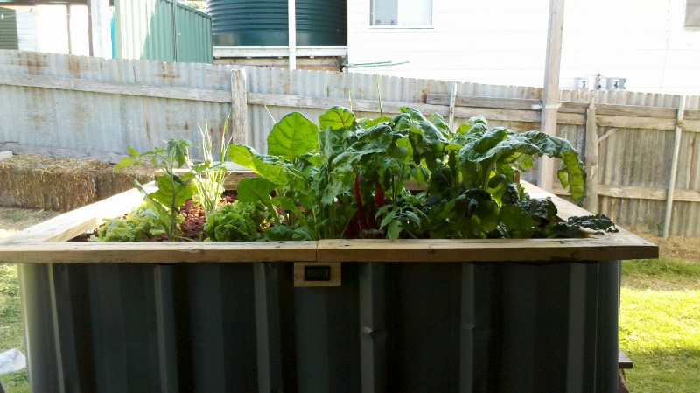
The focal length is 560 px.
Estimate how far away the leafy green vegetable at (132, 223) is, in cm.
134.0
